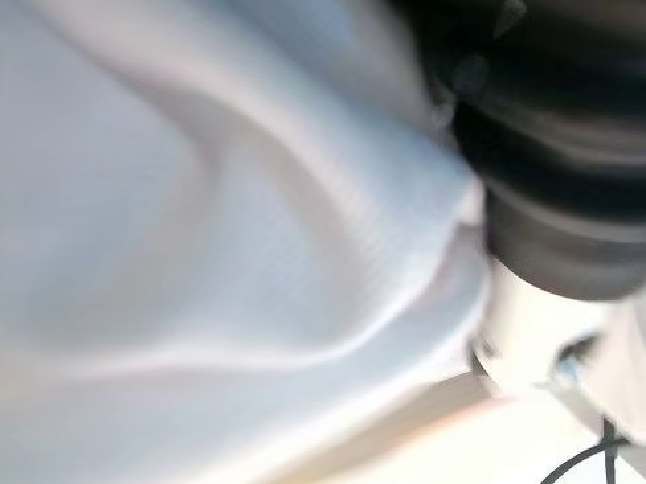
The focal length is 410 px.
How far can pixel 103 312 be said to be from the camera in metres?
0.07

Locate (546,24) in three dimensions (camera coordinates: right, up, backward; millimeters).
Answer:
(34, 33, -59)

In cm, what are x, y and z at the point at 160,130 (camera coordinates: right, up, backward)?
(-2.5, 1.7, -6.6)

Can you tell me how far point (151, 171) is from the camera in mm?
67

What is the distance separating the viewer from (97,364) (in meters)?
0.07

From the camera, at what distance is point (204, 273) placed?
0.07m

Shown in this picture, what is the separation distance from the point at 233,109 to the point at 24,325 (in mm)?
47

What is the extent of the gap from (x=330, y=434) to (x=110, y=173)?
6.5cm

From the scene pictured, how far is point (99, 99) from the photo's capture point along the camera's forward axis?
2.51 inches

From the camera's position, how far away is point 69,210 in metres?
0.07

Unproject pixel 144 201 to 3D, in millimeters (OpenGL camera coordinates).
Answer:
(-28, 6, -68)

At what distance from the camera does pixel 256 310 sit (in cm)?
7.2

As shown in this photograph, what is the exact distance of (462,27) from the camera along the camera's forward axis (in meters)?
0.07

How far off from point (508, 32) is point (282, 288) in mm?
56

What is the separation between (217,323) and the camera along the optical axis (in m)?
0.07

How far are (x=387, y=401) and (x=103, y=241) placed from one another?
61 mm

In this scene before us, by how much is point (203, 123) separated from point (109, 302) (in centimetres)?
3.3
